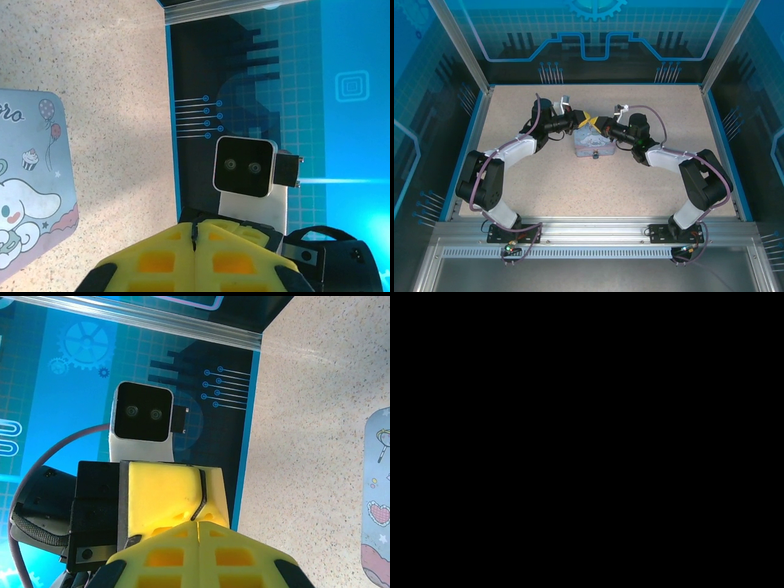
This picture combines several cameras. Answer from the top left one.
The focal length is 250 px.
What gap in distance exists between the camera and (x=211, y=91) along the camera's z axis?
735 millimetres

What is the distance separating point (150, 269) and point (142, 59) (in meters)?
0.539

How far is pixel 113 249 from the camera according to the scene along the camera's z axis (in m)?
0.411

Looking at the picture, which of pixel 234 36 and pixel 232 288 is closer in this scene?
pixel 232 288

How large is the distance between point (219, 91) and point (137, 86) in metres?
0.288

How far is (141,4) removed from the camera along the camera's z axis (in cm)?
54.8

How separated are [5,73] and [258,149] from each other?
0.841 feet

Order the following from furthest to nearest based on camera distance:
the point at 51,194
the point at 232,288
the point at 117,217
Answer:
1. the point at 117,217
2. the point at 51,194
3. the point at 232,288

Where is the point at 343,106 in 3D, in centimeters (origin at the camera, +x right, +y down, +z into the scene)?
(38.5, -10.3, 64.6)

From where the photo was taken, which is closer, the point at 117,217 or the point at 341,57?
the point at 117,217

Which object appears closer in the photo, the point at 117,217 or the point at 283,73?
the point at 117,217

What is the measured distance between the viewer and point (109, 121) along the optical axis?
0.414 metres

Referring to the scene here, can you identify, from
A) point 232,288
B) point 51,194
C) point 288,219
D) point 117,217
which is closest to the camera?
point 232,288

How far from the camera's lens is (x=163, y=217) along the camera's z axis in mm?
621

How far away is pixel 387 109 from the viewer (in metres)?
0.621

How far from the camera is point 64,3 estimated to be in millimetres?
326

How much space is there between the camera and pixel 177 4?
27.62 inches

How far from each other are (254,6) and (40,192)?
0.695 metres

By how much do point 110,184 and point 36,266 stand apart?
16.1cm

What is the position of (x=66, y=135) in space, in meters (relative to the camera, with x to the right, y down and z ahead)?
(-0.116, -0.009, 0.222)

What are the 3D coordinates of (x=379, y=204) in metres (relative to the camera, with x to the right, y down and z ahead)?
(0.474, 0.151, 0.641)

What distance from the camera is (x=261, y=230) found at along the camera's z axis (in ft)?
0.493

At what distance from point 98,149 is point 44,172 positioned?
0.616ft
